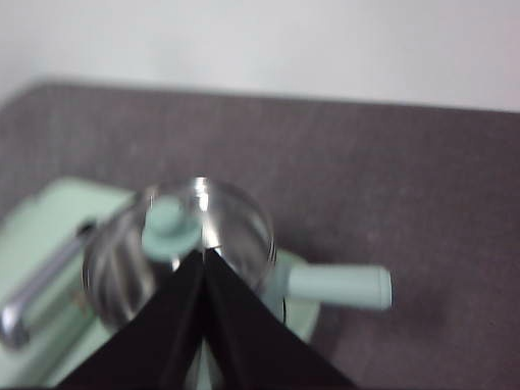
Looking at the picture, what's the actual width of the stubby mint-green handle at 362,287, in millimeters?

30 millimeters, roughly.

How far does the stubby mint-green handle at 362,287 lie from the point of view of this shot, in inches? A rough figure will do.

About 13 inches.

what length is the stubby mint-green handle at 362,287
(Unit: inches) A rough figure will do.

Looks like 3 inches.

